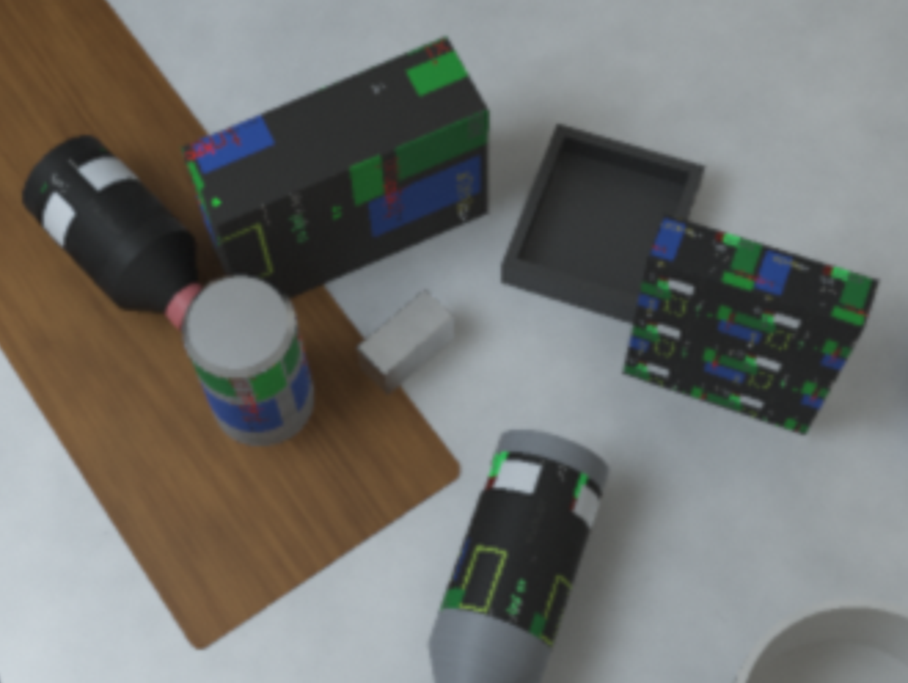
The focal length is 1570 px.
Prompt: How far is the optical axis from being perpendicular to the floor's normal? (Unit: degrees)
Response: 66°

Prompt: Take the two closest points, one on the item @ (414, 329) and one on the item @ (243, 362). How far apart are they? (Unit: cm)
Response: 3.3 cm

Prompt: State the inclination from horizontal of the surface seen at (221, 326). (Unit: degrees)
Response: 0°

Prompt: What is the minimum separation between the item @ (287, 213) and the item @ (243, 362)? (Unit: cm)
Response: 2.7 cm

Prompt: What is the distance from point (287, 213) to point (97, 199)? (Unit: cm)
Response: 13.9 cm

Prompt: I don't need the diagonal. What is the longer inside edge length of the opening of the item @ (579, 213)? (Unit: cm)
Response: 9.6 cm

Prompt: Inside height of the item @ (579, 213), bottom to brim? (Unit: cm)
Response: 1.8 cm

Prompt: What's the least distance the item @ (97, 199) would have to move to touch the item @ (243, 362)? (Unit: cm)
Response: 2.8 cm

